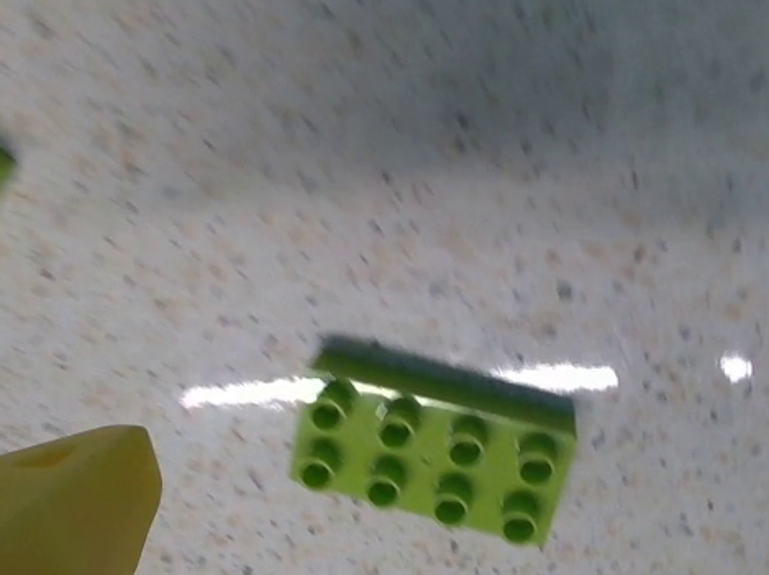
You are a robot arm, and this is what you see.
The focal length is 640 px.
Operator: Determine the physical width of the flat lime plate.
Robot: roughly 0.03 metres
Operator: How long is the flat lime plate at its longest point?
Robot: roughly 0.06 metres
